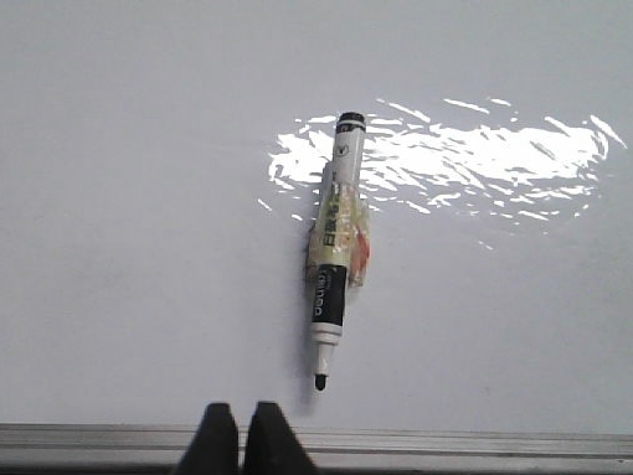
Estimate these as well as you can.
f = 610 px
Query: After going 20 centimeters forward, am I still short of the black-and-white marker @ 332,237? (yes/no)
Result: no
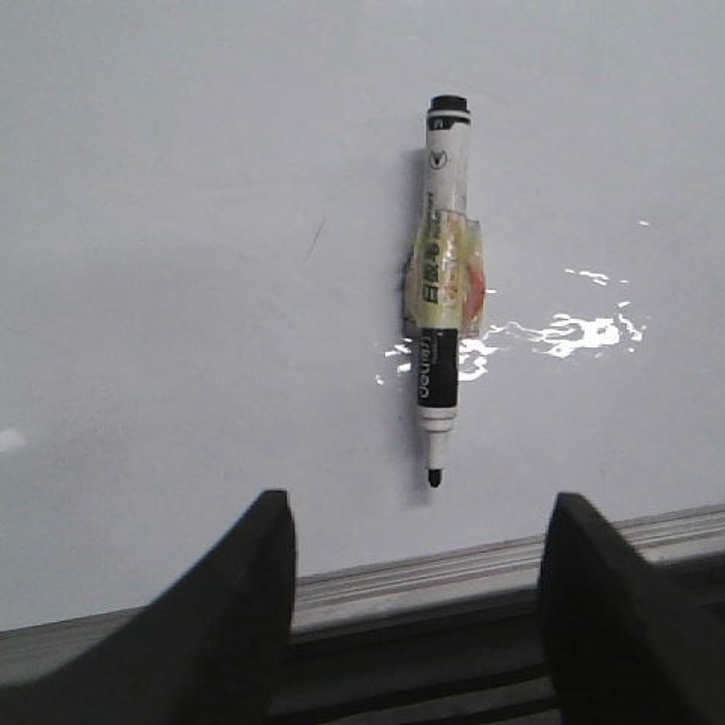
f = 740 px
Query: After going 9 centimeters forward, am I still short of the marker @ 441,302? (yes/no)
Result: yes
